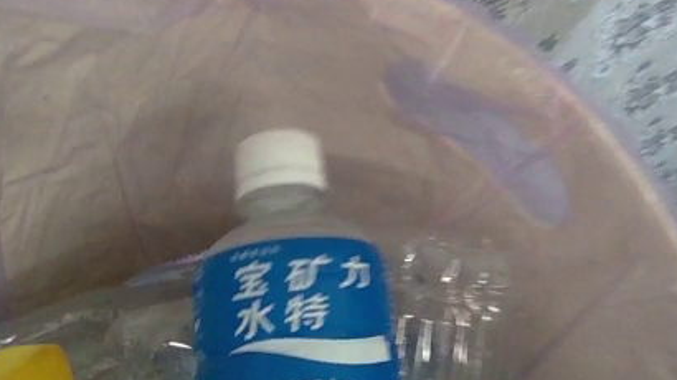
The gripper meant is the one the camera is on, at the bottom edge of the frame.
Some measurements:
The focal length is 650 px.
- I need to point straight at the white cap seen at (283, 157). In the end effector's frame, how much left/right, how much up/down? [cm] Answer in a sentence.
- To center the white cap seen at (283, 157) on the tool axis, the gripper moves 4.0 centimeters to the left and 3.8 centimeters down.
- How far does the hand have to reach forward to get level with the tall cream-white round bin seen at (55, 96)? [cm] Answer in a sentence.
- Counting only the direction the gripper points, the tall cream-white round bin seen at (55, 96) is ahead of the jaw tips by 14.4 centimeters.
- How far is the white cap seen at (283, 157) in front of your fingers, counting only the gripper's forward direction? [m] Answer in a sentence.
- Along the gripper's pointing direction, the white cap seen at (283, 157) lies ahead of the fingertips by 0.141 meters.
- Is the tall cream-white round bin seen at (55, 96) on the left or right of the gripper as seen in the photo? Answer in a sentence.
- The tall cream-white round bin seen at (55, 96) lies to the gripper's left.
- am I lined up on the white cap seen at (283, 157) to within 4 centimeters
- no
